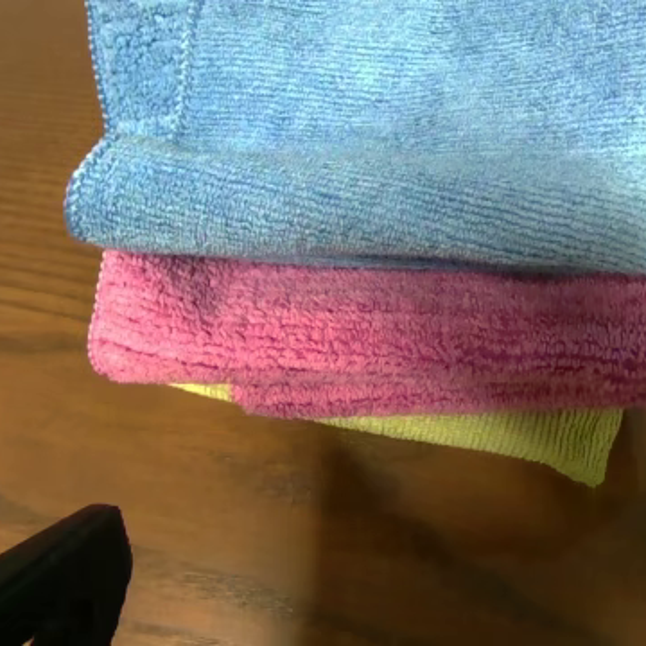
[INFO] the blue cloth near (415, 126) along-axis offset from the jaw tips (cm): 8
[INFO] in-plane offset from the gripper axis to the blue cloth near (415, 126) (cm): right by 1, up by 5
